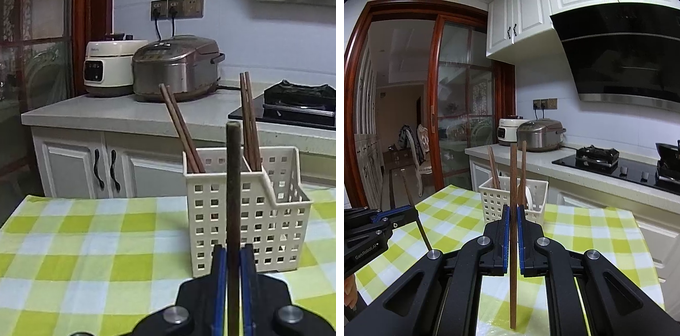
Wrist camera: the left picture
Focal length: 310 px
Based on this photo, what's the distance between pixel [51, 76] and the brown wooden chopsticks at [181, 136], in centimetres? A rough figure will do.
=> About 123 centimeters.
Depth of pixel [215, 4] from the viewer, in centimetres? A rough figure will do.
=> About 117 centimeters.
I want to know how far the brown wooden chopsticks at [181, 136] is from the camera. In centimetres, please. A rough figure will do.
=> About 38 centimeters.
Of pixel [92, 11] and pixel [334, 207], which one is farther from the camera?
=> Pixel [92, 11].
Estimate, in the real 3D scene, the distance from pixel [92, 11] to pixel [238, 24]. In centimetres, please. A rough figure will do.
=> About 75 centimeters.
Who's closer to the camera, pixel [262, 181] or pixel [9, 78]?
=> Pixel [262, 181].
